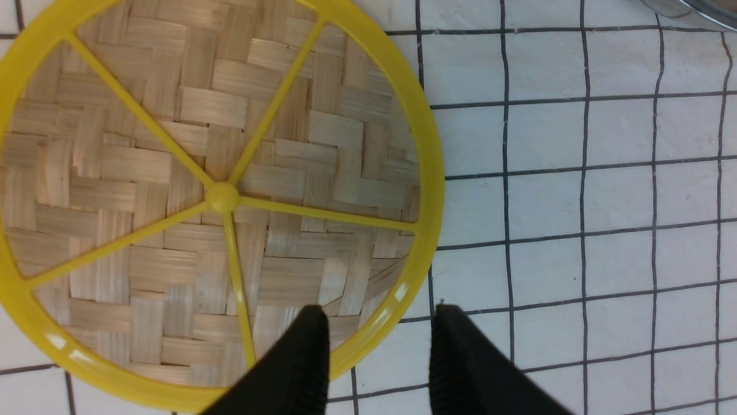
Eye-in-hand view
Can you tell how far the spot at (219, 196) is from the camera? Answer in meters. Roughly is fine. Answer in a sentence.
Looking through the camera, the spot at (219, 196) is about 0.22 m away.
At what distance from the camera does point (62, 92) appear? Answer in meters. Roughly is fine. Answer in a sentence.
Point (62, 92) appears at a camera distance of 0.23 m.
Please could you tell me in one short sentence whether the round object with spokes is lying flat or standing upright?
It is lying flat.
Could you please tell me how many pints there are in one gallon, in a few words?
Eight pints
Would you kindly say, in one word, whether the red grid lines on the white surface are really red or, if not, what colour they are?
Black
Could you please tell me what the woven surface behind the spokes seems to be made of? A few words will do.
Woven bamboo or similar strips
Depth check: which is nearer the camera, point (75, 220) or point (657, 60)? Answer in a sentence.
Looking at point (75, 220) and point (657, 60), the camera sits closer to point (75, 220).
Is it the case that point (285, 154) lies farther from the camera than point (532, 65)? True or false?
false
